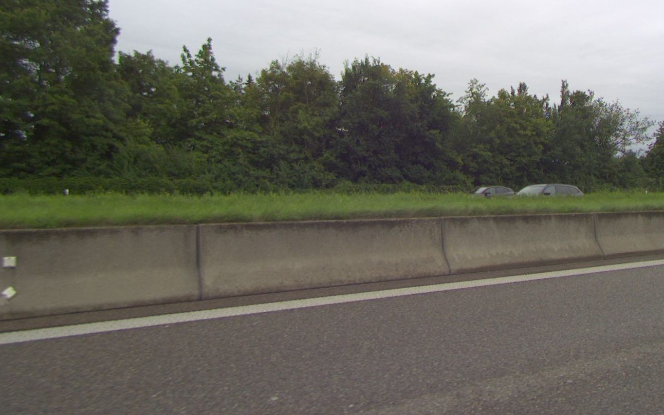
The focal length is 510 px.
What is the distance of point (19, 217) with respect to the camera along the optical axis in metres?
5.60

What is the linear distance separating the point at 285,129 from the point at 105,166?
14.8 metres

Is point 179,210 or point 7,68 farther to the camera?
point 7,68

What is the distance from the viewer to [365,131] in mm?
41218

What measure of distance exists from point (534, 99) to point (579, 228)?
165ft

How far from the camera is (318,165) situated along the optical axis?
132ft

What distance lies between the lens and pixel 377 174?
41.5 m

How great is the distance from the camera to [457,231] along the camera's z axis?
7.64 meters

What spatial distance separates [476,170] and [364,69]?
48.9 feet

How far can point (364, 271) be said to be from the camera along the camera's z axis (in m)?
6.84

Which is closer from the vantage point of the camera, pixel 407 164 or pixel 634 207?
pixel 634 207

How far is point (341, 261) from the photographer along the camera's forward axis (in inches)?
266

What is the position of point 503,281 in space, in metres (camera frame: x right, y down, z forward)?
(2.33, 0.97, 6.73)

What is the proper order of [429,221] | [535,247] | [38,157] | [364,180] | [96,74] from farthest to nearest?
[364,180] > [96,74] > [38,157] > [535,247] > [429,221]

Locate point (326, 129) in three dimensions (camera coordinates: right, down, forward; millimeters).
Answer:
(-371, -6052, 40852)

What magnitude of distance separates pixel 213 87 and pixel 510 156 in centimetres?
2870

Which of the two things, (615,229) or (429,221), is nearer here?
(429,221)

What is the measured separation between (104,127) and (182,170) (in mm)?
5763

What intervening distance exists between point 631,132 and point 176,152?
4985 centimetres

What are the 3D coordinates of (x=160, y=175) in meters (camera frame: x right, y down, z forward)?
(-11.06, -2.07, 34.28)

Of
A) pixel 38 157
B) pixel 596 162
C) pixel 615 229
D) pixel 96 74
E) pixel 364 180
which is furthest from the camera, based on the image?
pixel 596 162

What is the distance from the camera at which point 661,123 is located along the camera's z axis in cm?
6654

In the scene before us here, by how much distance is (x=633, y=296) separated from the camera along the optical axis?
19.4 feet
